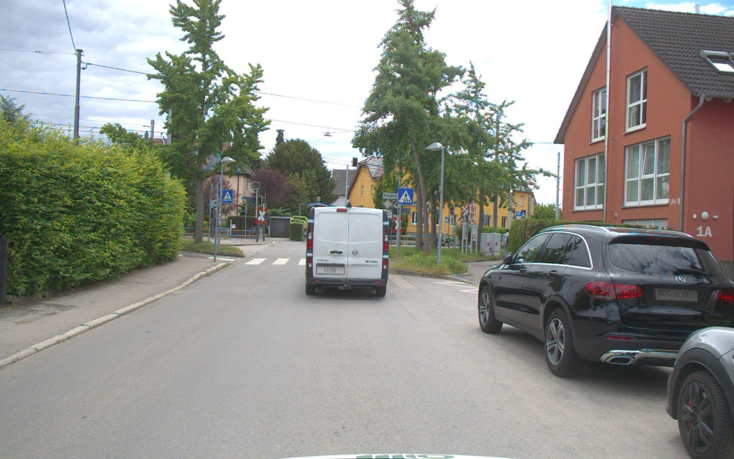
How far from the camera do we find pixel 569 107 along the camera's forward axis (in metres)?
28.0

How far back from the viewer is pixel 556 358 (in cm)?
684

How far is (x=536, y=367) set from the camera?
711 centimetres

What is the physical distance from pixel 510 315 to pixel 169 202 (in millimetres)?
12852

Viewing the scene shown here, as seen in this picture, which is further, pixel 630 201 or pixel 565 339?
pixel 630 201

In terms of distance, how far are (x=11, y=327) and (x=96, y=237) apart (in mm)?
4421

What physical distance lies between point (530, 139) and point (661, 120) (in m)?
19.4

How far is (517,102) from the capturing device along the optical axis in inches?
1583

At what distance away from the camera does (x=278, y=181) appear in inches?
2980

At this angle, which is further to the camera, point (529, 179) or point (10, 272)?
point (529, 179)

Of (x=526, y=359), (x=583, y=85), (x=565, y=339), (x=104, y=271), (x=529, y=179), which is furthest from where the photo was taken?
(x=529, y=179)

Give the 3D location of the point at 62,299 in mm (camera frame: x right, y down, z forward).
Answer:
(-5929, 1345, 11789)

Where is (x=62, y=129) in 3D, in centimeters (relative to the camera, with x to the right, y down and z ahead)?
(-655, -193, 1302)

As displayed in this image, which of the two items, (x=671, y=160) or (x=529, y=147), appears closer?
(x=671, y=160)

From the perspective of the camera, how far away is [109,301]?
1207 centimetres

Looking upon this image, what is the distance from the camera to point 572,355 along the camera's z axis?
6.62 m

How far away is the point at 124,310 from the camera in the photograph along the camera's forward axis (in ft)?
36.0

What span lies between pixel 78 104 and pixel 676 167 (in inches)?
981

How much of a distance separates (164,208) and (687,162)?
54.5ft

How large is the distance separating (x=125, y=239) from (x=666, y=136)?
699 inches

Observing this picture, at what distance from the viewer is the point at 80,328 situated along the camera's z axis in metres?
9.16

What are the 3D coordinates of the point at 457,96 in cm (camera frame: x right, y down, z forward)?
(506, -733, 3675)

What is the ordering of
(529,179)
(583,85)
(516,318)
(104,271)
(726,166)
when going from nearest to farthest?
(516,318) → (104,271) → (726,166) → (583,85) → (529,179)
